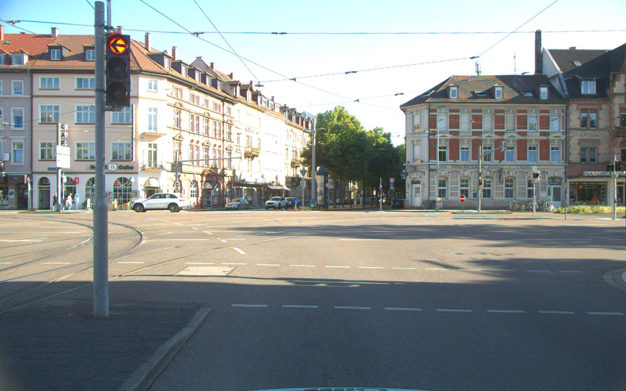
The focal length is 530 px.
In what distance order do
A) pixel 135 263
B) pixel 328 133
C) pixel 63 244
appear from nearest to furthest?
pixel 135 263 → pixel 63 244 → pixel 328 133

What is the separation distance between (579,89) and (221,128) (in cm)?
4485

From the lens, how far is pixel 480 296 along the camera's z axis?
26.2ft

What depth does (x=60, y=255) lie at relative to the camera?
11871 mm

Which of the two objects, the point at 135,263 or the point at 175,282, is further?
the point at 135,263

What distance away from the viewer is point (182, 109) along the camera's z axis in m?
62.2

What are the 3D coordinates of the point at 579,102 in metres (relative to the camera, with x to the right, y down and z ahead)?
(28.92, -9.46, 58.26)

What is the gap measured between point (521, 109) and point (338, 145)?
21730 millimetres

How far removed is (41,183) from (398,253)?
5515 centimetres

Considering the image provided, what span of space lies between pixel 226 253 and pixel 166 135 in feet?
161

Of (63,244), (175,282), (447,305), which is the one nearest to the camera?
(447,305)

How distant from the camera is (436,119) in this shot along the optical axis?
2279 inches

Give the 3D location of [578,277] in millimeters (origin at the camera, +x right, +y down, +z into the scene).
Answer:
(4917, 1529, 9940)

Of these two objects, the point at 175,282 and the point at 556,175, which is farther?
the point at 556,175

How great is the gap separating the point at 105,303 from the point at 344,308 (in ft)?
9.63

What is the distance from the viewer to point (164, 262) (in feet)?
35.1

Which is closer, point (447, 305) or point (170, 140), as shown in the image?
point (447, 305)

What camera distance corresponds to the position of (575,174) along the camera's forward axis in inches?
2287

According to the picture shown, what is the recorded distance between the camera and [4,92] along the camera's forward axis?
5693 cm

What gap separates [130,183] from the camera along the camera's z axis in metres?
62.2

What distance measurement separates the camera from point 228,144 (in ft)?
244

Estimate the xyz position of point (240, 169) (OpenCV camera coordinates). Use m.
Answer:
(-11.61, -3.27, 78.59)

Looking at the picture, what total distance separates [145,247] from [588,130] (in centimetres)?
5657
